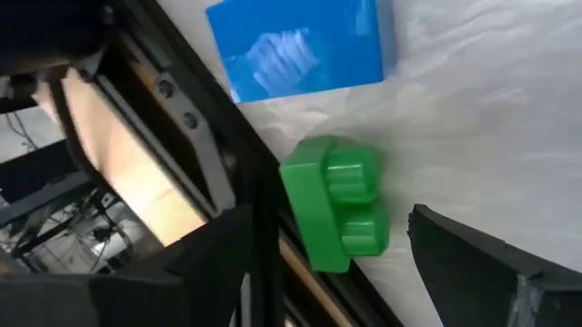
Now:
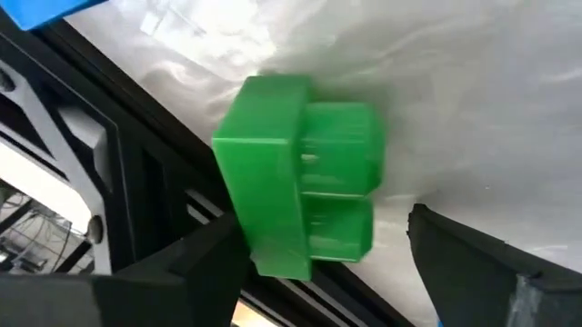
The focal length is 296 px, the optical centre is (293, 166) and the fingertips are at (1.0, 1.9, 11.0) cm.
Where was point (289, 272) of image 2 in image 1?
[333, 267]
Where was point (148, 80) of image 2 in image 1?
[266, 131]
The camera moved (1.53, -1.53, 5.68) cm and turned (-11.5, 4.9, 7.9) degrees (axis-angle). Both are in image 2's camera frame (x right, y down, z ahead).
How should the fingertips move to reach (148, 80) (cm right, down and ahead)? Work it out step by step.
In image 1: (266, 131)
Lens distortion: small
With the camera's turn undone = (266, 131) rotated by (11.5, -4.9, -7.9) degrees = (229, 74)
Parallax in x = 229 - 148 = 81 px
Pixels from centre = 229 - 293 = -64 px
Depth = (focal length × move right - pixels from centre × move ahead) / parallax = (296 × 1.53 - (-64) × 5.68) / 81 = (452.88 - (-363.52)) / 81 = 816.4 / 81 = 10.1 cm
Right of the camera = (x - centre x) × depth / focal length = (148 - 293) × 10.1 / 296 = -4.9 cm
Down from the camera = (y - centre y) × depth / focal length = (80 - 166) × 10.1 / 296 = -2.9 cm
From the fingertips = (right, down, depth) - fingertips = (-4.9, -2.9, 10.1) - (1.0, 1.9, 11.0) = (-5.9, -4.8, -0.9) cm
Between the fingers? no
